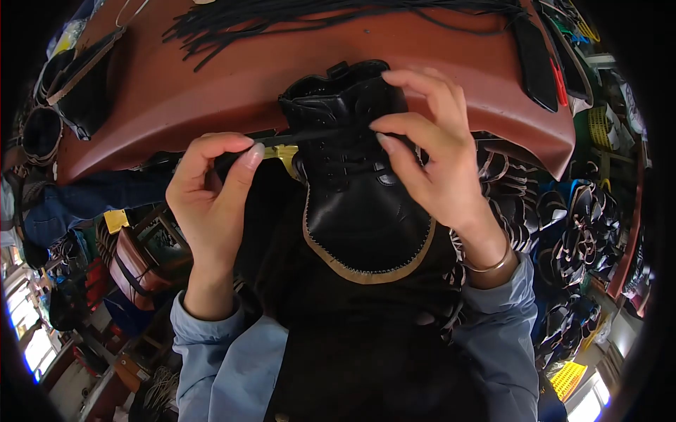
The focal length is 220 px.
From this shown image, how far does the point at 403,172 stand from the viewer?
0.15 metres

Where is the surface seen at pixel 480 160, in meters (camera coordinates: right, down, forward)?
(0.515, -0.210, 0.572)

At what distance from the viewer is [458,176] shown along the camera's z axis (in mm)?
123

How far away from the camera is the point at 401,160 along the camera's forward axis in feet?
0.49

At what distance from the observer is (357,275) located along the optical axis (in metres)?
0.28

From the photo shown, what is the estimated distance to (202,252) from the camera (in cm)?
13.9

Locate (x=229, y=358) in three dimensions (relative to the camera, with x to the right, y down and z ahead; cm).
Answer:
(-9.7, 13.5, 16.9)

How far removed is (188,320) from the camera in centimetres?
19.5

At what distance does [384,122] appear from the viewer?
14.1 centimetres

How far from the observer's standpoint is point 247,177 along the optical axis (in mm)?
144

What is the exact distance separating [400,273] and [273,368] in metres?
0.19

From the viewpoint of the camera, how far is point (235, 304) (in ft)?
0.85

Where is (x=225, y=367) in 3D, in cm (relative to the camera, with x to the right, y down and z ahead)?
(-9.8, 14.1, 15.9)
